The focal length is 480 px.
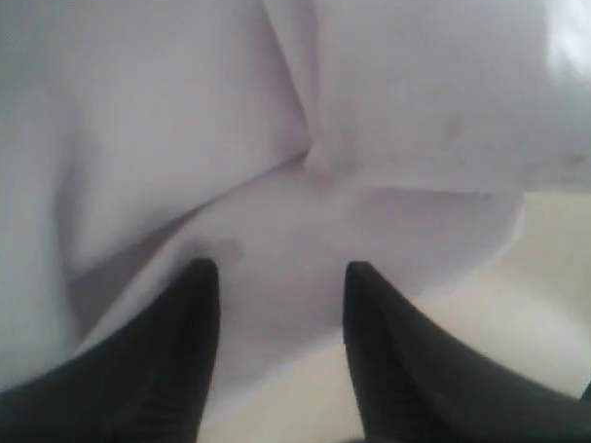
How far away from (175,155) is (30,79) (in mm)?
32

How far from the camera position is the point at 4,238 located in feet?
0.300

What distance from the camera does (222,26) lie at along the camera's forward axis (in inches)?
3.86

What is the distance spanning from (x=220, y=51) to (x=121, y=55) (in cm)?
2.1

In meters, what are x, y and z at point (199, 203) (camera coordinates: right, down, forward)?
(-0.024, -0.004, 0.117)

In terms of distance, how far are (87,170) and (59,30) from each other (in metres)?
0.027

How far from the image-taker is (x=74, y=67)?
8.7cm

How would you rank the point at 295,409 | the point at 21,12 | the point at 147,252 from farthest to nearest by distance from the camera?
the point at 295,409 → the point at 147,252 → the point at 21,12

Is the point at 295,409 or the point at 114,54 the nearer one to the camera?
the point at 114,54

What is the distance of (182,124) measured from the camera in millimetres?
104

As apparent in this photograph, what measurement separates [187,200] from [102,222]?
0.064 ft

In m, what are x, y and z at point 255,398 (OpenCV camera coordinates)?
(-0.012, 0.054, 0.150)

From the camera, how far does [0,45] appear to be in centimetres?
7.8

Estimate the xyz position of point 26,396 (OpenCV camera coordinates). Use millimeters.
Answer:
(-36, 23, 65)

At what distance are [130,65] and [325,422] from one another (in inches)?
5.24

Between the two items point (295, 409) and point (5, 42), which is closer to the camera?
point (5, 42)

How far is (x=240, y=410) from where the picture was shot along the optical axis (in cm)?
14.8

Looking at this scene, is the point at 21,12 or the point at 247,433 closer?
the point at 21,12

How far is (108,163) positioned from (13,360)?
0.045 meters

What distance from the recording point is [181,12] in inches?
3.62

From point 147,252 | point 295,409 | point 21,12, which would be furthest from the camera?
point 295,409

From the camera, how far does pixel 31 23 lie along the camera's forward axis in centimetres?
7.9

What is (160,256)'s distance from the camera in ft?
0.383
